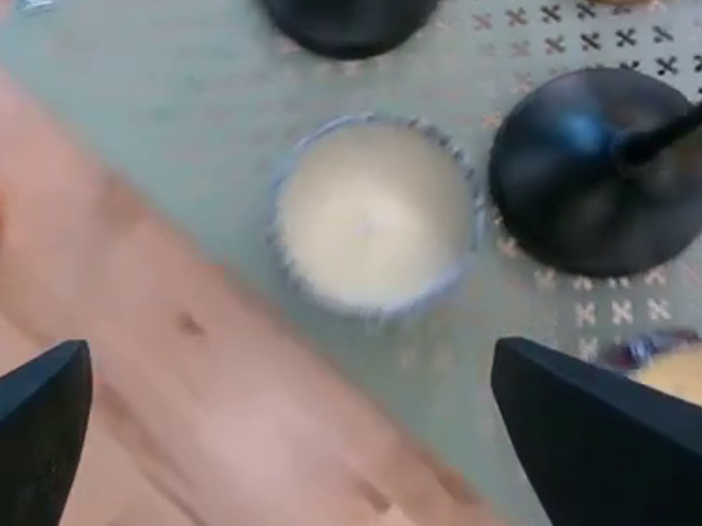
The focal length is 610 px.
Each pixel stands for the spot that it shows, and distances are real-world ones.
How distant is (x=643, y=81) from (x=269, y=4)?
0.122 m

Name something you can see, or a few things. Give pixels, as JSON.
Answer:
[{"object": "cup", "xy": [376, 215]}]

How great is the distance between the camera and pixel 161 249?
0.356m

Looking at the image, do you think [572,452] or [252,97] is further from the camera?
[252,97]

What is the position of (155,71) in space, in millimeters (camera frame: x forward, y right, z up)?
(210, -70, 69)

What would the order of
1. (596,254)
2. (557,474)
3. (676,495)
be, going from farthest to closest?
(596,254)
(557,474)
(676,495)

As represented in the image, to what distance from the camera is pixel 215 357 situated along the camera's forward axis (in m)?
0.351

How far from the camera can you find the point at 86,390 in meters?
0.097

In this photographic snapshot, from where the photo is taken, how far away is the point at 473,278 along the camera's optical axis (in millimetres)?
208

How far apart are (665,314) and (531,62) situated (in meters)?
0.092

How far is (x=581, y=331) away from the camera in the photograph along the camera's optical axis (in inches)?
8.17

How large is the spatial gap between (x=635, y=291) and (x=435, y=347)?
0.065m

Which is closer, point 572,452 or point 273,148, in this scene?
point 572,452

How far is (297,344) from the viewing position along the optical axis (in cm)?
35.3

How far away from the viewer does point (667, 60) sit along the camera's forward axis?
21.5cm

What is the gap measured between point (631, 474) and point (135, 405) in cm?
31.7

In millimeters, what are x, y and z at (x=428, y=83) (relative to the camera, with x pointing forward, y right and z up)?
(214, 25, 61)

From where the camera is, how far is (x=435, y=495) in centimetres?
34.7
